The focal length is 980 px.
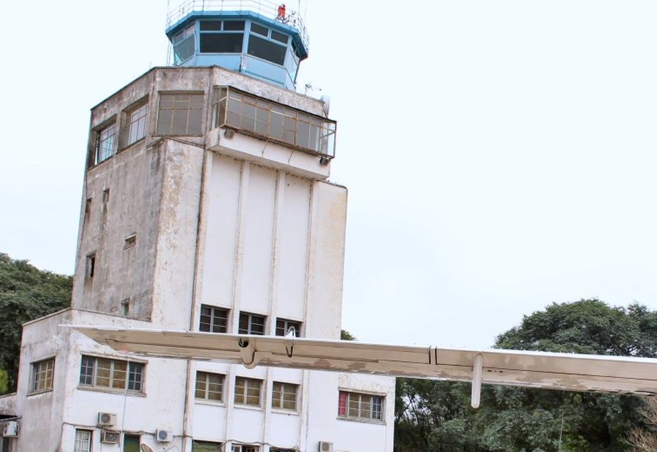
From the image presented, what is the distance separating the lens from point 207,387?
3900 centimetres

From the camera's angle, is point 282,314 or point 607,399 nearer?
point 282,314

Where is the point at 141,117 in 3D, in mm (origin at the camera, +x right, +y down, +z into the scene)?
(-8086, -4725, 42784)

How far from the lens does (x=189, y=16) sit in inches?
1813

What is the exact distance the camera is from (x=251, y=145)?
4124cm

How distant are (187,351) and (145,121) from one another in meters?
30.2

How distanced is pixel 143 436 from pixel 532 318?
2804cm

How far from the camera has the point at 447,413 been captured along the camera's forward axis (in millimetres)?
63234

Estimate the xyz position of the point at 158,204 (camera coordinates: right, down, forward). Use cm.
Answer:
(-675, -86, 3911)

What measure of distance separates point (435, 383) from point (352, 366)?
52.6 metres

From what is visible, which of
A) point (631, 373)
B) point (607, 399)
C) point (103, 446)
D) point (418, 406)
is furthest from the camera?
point (418, 406)

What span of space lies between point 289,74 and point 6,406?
771 inches

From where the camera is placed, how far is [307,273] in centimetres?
4238

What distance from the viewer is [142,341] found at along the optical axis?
1309 centimetres

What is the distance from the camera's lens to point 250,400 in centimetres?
3993

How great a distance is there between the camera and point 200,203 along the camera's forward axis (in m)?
39.9

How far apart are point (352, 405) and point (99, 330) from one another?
3099 centimetres

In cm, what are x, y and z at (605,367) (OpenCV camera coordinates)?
(341, 175, 1192)

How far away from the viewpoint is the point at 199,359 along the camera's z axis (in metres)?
13.2

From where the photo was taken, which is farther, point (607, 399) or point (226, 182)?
point (607, 399)

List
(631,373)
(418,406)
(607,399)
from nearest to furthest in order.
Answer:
(631,373), (607,399), (418,406)

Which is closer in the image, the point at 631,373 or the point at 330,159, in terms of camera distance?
the point at 631,373

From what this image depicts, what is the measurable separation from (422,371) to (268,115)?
30.5m
